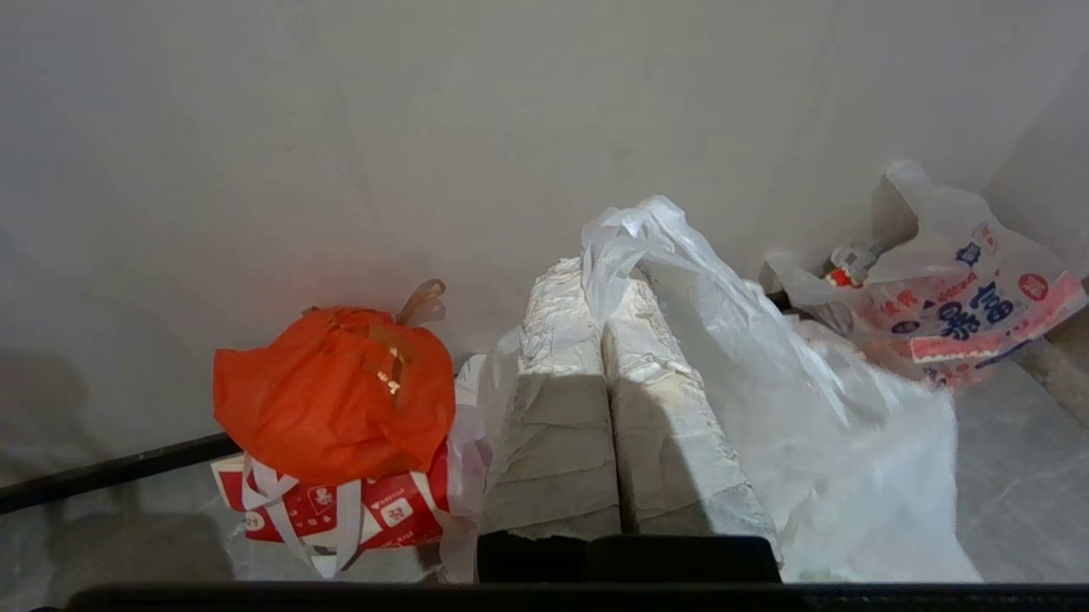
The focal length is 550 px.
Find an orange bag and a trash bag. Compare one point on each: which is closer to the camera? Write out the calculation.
Orange bag: at (334, 398), depth ≈ 54.6 cm
Trash bag: at (970, 290), depth ≈ 73.2 cm
Depths: 54.6 < 73.2
Answer: orange bag
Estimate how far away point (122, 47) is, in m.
0.426
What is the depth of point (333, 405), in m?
0.542
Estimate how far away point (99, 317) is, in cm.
59.9
